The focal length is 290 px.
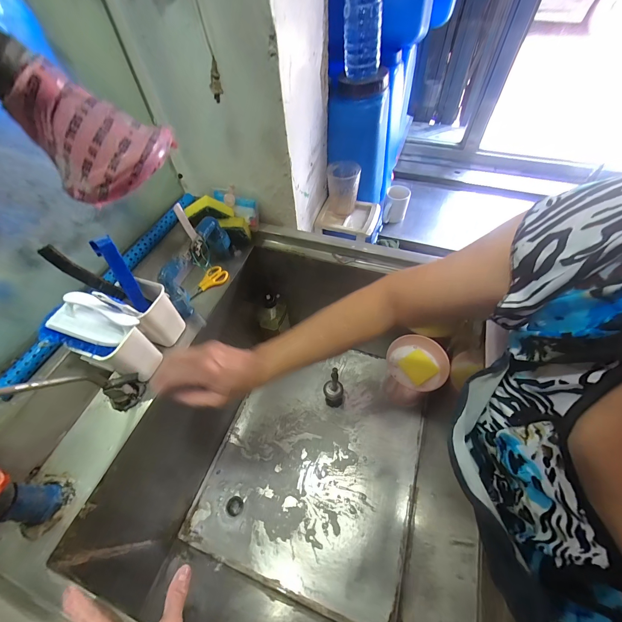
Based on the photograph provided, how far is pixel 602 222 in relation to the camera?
0.620 feet

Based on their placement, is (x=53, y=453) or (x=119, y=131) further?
(x=53, y=453)

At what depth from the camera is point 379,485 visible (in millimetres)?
740

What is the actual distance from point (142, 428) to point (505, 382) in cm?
86.7

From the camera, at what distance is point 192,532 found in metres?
0.701

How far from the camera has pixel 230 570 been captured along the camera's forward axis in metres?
0.656

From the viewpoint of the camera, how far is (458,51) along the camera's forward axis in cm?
148.2

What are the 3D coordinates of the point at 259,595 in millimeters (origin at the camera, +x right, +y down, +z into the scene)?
(-112, 623, 628)

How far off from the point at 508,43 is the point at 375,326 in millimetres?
1466

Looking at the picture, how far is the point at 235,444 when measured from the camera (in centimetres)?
81.3

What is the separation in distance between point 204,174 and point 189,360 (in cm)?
48.2

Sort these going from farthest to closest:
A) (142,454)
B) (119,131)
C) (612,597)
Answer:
(142,454)
(612,597)
(119,131)

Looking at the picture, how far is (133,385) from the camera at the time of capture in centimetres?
47.7

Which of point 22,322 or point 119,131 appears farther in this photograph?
point 22,322

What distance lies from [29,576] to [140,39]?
79.3cm

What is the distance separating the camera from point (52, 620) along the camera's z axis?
0.332 meters

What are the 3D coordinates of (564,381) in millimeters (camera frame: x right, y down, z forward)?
(189, 52, 213)

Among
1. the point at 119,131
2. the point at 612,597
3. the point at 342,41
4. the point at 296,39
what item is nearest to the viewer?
the point at 119,131

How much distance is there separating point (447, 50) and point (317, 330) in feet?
6.321

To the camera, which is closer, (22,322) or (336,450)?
(22,322)

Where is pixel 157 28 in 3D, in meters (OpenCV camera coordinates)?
(-0.242, -0.445, 0.451)

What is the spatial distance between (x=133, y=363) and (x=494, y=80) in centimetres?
182.5

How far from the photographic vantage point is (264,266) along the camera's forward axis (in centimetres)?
69.8
